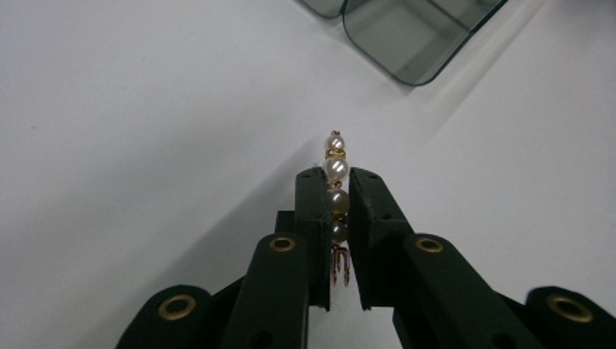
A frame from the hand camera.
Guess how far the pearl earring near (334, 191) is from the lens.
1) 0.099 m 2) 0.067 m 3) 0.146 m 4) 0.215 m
1
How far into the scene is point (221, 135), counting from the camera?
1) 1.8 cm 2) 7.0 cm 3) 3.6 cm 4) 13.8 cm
4
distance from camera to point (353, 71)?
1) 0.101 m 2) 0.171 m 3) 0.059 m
2
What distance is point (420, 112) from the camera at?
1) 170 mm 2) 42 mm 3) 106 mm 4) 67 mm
1
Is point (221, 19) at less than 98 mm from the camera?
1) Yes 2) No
2
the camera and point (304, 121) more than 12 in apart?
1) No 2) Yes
1
